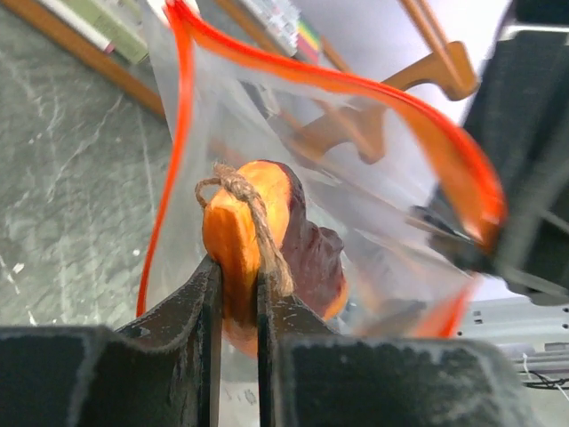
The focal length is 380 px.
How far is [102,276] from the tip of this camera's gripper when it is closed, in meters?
0.266

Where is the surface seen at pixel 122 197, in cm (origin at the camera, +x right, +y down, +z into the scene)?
(-17.5, -1.8, 40.3)

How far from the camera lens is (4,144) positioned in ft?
1.065

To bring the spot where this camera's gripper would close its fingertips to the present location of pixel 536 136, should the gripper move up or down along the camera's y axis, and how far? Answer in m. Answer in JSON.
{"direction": "up", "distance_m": 0.045}

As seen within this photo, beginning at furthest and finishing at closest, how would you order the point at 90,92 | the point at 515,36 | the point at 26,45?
the point at 90,92, the point at 26,45, the point at 515,36

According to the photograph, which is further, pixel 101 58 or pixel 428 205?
pixel 101 58

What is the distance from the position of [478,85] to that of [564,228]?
71mm

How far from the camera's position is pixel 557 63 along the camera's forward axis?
0.519 ft

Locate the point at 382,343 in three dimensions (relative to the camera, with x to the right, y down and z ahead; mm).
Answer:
(9, 12, 35)

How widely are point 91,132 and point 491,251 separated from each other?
404mm

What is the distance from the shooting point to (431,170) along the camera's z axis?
11.3 cm

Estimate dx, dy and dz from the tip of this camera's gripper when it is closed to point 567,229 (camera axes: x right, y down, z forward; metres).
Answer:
(0.122, -0.012, 0.001)

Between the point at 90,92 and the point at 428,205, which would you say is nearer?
the point at 428,205

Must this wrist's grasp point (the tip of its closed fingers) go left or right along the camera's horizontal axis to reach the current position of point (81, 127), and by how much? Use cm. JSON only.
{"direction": "left", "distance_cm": 19.9}

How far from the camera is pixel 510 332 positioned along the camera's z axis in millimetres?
477

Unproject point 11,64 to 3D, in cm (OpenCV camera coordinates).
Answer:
(-26.5, -14.5, 35.3)

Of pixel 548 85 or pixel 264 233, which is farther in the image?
pixel 548 85

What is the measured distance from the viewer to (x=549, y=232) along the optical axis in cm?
15.8

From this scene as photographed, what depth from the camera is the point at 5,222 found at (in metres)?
0.307

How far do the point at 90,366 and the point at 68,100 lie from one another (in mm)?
437

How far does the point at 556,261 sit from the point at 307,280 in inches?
3.88

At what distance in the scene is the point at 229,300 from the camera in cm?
9.8

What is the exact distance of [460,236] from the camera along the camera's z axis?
10.9 cm

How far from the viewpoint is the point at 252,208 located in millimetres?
118

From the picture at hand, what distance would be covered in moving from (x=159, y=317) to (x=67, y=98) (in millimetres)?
393

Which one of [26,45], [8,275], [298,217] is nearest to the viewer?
[298,217]

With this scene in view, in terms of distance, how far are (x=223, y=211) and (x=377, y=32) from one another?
71.4 cm
